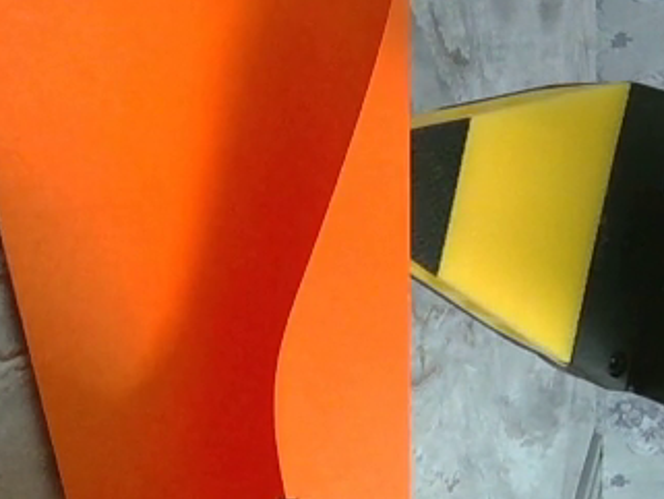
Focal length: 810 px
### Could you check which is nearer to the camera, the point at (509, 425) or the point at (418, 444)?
The point at (418, 444).

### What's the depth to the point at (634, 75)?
Approximately 0.609 meters.

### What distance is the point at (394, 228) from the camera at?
Approximately 0.113 meters.

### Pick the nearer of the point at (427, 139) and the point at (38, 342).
The point at (38, 342).

